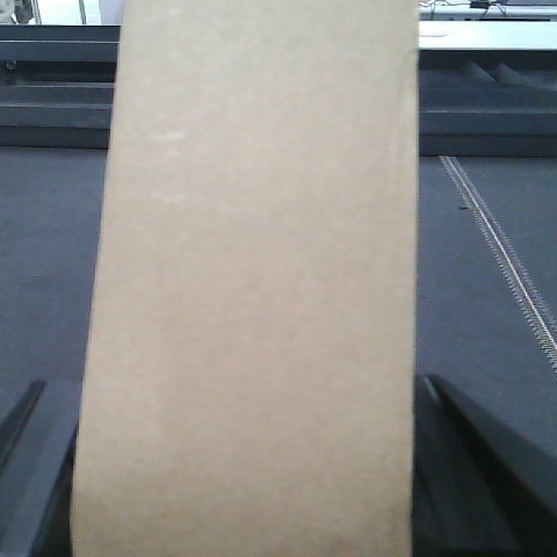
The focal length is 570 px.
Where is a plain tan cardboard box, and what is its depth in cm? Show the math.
Pixel: (246, 420)
Opposite edges: (97, 275), (414, 282)
Apparent span = √((414 − 97)² + (282 − 275)²) = 317 px
Physical span ≈ 4.7 cm
Depth = focal length × physical span / apparent span = 570 × 4.7 / 317 = 8.5 cm
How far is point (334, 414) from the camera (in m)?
0.082
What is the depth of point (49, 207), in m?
0.885
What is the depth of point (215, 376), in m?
0.083
